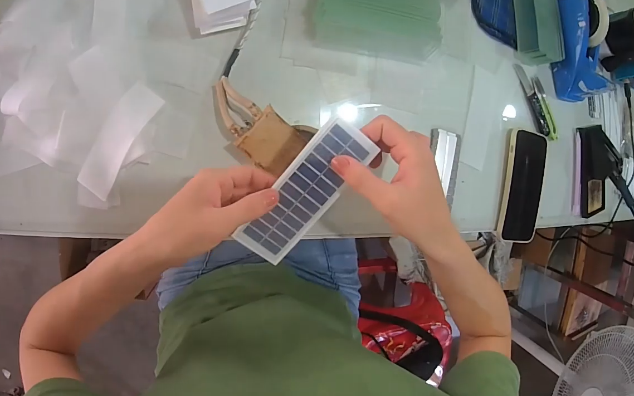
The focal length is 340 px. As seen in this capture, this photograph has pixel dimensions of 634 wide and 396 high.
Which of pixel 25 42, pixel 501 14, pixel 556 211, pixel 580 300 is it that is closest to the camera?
pixel 25 42

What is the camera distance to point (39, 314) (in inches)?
9.26

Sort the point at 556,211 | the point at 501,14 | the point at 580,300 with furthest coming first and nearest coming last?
the point at 580,300 → the point at 556,211 → the point at 501,14

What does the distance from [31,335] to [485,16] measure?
2.220ft

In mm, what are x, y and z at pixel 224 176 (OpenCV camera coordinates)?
(-78, -18, 280)

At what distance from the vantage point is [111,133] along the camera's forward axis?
302mm

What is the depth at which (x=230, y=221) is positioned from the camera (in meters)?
0.254

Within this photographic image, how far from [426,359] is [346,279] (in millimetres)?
477

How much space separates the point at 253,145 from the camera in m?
0.330

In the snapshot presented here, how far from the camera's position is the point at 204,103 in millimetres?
347

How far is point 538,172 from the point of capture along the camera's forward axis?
0.440 meters

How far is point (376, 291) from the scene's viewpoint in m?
1.300

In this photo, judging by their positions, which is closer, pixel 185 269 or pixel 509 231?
pixel 509 231

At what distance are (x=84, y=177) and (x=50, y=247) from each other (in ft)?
3.314

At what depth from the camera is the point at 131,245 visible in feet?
0.772

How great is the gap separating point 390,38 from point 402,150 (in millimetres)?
178

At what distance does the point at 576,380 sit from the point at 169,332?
3.309 feet

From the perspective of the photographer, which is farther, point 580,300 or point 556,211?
point 580,300

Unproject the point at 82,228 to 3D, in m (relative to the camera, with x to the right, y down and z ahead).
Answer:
(-0.272, 0.035, 0.331)

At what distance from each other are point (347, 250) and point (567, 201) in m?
0.403

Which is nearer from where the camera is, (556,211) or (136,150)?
(136,150)

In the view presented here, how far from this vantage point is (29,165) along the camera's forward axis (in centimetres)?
29.2

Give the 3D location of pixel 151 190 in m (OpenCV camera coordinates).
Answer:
(-0.184, -0.009, 0.350)
